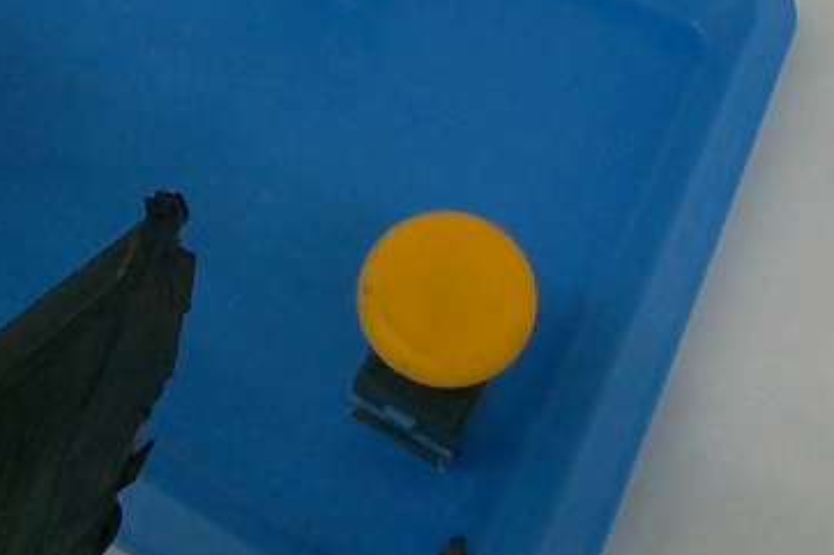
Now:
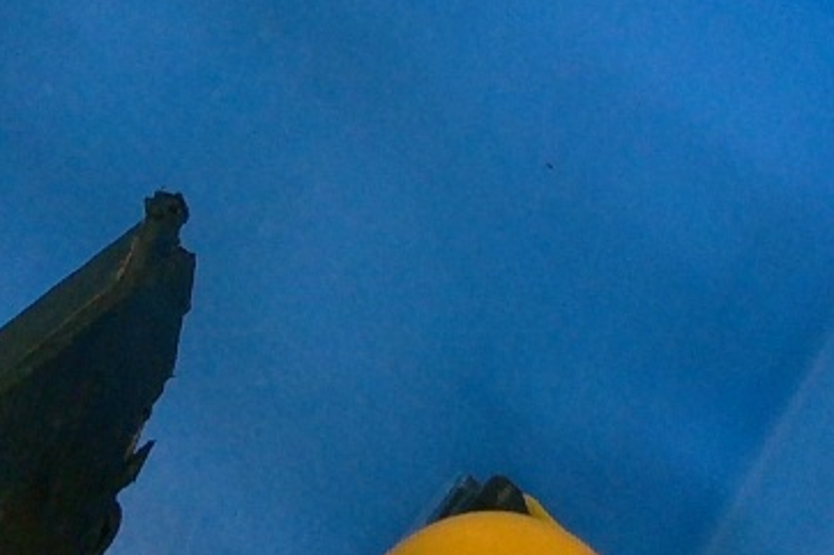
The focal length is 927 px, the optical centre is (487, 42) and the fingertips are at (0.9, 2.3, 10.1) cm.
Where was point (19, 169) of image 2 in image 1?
[91, 189]
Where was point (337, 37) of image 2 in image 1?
[289, 76]
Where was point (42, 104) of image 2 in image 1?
[99, 149]
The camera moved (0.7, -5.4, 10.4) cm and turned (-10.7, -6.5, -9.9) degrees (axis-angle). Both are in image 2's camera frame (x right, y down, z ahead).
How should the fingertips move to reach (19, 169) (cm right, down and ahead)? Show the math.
Same point in image 1: (91, 189)
Lens distortion: small
Corrected for the turn = (91, 189) rotated by (10.7, 6.5, 9.9) degrees = (208, -45)
Parallax in y = -45 − 169 = -214 px
Pixels from centre = -45 − 42 = -87 px
Depth = (focal length × move down − pixels from centre × move ahead) ÷ parallax = (927 × (-5.4) − (-87) × 10.4) ÷ (-214) = (-5005.8 − (-904.8)) ÷ (-214) = -4101 ÷ (-214) = 19.2 cm
Right of the camera = (x − centre x) × depth ÷ focal length = (19 − 487) × 19.2 ÷ 927 = -9.7 cm
Down from the camera = (y − centre y) × depth ÷ focal length = (169 − 42) × 19.2 ÷ 927 = 2.6 cm
Offset = (right, down, depth) − fingertips = (-9.7, 2.6, 19.2) − (0.9, 2.3, 10.1) = (-10.6, 0.3, 9.1) cm
Is that point where the fingertips would close? no
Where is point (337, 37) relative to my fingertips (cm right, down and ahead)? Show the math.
Same point in image 1: (289, 76)
Lens distortion: small
Corrected for the turn = (289, 76) rotated by (10.7, 6.5, 9.9) degrees = (407, -122)
Parallax in y = -122 − 37 = -159 px
Pixels from centre = -122 − 42 = -164 px
Depth = (focal length × move down − pixels from centre × move ahead) ÷ parallax = (927 × (-5.4) − (-164) × 10.4) ÷ (-159) = (-5005.8 − (-1705.6)) ÷ (-159) = -3300.2 ÷ (-159) = 20.8 cm
Right of the camera = (x − centre x) × depth ÷ focal length = (337 − 487) × 20.8 ÷ 927 = -3.4 cm
Down from the camera = (y − centre y) × depth ÷ focal length = (37 − 42) × 20.8 ÷ 927 = -0.1 cm
Offset = (right, down, depth) − fingertips = (-3.4, -0.1, 20.8) − (0.9, 2.3, 10.1) = (-4.3, -2.4, 10.7) cm
Is that point where the fingertips would close? no
